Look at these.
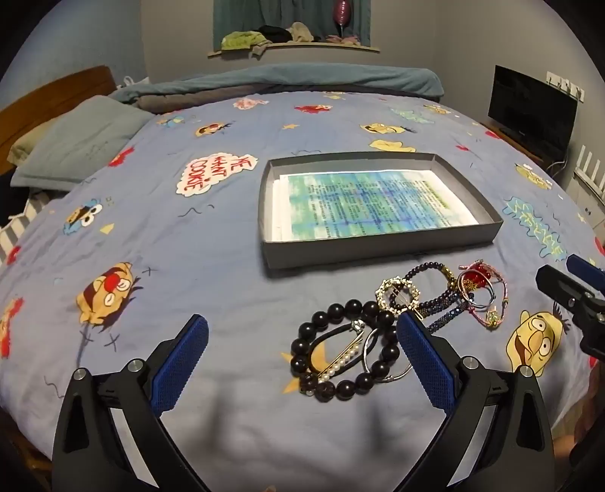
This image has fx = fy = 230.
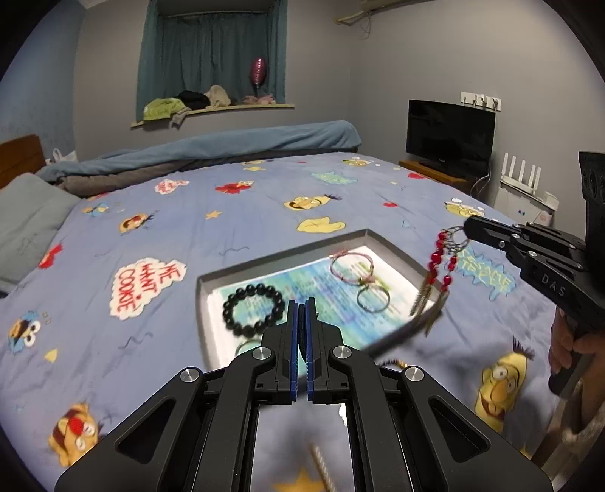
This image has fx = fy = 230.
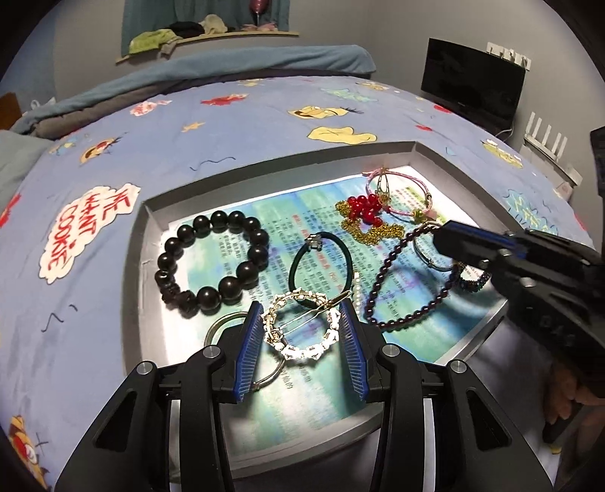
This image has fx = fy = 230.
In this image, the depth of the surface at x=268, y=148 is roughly 27 centimeters.
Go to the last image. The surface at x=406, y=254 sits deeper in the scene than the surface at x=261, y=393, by 6 centimeters.
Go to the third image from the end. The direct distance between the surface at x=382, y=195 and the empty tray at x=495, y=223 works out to 17 centimeters.
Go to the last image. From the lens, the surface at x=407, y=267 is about 16 centimeters away.
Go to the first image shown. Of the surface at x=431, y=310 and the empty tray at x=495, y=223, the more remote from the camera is the empty tray at x=495, y=223.
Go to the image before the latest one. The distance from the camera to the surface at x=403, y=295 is 31 centimeters.
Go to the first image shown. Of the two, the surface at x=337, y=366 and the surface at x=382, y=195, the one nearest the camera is the surface at x=337, y=366.
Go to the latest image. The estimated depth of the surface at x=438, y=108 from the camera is 60 centimeters.
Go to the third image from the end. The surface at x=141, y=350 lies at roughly 16 centimeters from the camera.
